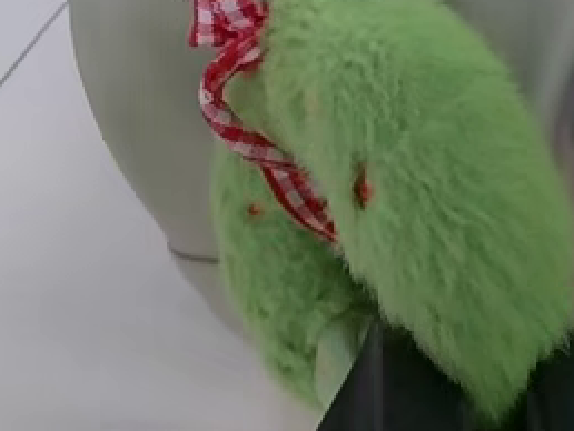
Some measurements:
| the spot at pixel 481,76 camera range (mm) | 75 |
| estimated depth of the fuzzy lime-green plush keychain @ 397,185 (mm) | 72 |
| range to the spot at pixel 421,61 (mm) | 75 |
| the spot at pixel 568,225 depth from viewpoint (mm) | 74 |
| the spot at pixel 248,183 camera distance (mm) | 105 |
| the spot at pixel 397,181 camera range (mm) | 72 |
